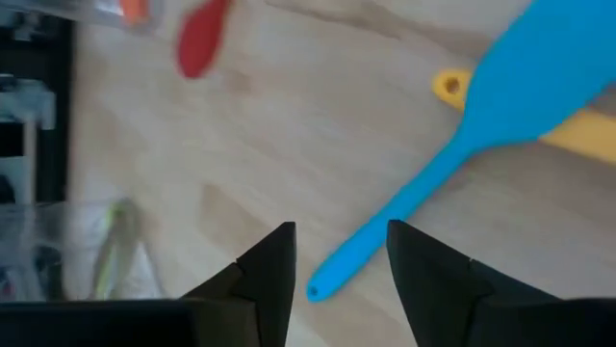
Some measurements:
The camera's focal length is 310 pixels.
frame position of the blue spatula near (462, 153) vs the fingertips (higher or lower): higher
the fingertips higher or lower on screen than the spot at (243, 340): higher
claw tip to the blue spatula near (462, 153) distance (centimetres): 6.4
